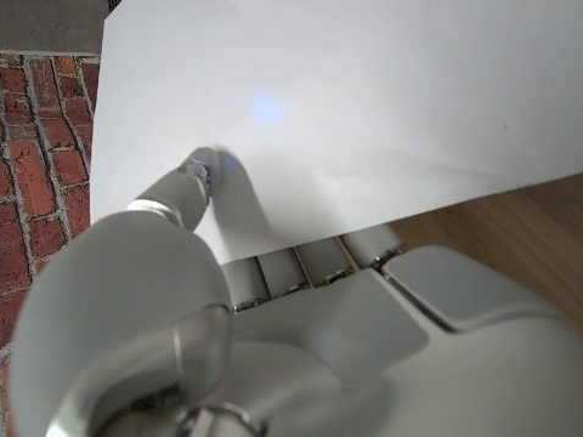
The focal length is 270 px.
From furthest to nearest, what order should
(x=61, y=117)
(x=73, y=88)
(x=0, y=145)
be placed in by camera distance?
(x=73, y=88) → (x=61, y=117) → (x=0, y=145)

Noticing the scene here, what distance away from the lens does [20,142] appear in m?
0.54

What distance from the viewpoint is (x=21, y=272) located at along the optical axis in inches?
17.31

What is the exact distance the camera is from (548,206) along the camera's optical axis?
0.757 feet

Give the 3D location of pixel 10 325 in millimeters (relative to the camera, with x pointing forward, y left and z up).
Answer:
(390, 473, -166)

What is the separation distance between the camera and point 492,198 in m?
0.26

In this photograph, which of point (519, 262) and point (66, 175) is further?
point (66, 175)

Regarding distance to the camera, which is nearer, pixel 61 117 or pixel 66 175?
pixel 66 175

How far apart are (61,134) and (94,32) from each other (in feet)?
1.34

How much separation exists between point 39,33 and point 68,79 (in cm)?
12.1

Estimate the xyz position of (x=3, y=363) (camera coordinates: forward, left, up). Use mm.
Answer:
(361, 453, -210)

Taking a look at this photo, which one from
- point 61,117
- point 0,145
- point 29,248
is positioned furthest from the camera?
point 61,117

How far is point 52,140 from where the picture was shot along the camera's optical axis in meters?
0.59

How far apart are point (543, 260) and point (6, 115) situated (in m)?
1.04

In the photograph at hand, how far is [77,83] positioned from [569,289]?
45.60 inches

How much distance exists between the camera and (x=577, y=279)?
0.740ft

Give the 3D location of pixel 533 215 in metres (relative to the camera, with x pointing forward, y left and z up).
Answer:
(0.237, -0.186, 0.002)

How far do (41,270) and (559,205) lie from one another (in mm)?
721

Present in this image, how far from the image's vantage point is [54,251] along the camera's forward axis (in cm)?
48.4

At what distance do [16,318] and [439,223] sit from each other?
2.112 feet

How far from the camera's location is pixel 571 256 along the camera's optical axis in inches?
8.89

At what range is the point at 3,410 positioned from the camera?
33.5 centimetres
